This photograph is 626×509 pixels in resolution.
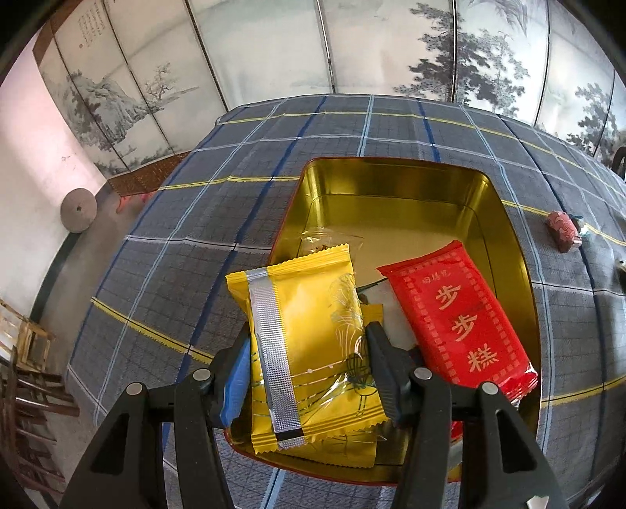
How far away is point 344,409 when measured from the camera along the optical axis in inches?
3.72

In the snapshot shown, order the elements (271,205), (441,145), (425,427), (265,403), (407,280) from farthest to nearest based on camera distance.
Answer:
(441,145) → (271,205) → (407,280) → (265,403) → (425,427)

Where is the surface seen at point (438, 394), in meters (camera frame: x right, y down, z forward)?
(0.040, 0.041, 0.061)

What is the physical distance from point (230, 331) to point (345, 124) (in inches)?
13.79

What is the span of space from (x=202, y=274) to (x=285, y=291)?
0.460 ft

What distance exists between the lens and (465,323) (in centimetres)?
10.2

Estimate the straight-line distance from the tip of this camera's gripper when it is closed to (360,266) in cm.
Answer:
8.5

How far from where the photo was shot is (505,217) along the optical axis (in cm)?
14.1

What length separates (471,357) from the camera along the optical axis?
91mm

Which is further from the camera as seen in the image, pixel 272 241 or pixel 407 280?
pixel 272 241

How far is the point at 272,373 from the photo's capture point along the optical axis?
0.097 m

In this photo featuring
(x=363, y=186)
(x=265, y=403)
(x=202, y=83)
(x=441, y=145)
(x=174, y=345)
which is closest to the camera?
(x=265, y=403)

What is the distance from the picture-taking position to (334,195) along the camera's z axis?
24.1 centimetres

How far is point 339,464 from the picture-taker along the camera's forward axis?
102mm

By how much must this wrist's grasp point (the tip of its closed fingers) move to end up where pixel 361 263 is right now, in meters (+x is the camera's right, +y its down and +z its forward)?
(0.041, -0.037, 0.067)

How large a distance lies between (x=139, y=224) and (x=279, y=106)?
0.380 meters

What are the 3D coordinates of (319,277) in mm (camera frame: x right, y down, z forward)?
(4, 6, 125)

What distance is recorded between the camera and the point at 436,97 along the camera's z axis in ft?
2.257

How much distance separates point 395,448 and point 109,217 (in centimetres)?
252.9

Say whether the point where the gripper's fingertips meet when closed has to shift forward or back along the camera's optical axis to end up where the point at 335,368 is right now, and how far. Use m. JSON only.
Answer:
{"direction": "back", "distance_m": 0.029}

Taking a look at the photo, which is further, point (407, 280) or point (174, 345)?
point (174, 345)

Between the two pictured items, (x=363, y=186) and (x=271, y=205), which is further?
(x=271, y=205)

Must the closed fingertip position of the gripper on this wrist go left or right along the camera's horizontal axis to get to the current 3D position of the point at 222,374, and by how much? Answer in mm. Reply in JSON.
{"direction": "left", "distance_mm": 32}

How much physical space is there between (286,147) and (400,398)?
0.345m

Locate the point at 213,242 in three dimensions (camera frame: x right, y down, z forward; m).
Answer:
(-0.105, -0.026, 0.241)

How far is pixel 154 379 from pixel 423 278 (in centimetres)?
22.8

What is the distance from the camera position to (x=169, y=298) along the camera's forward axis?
0.690 ft
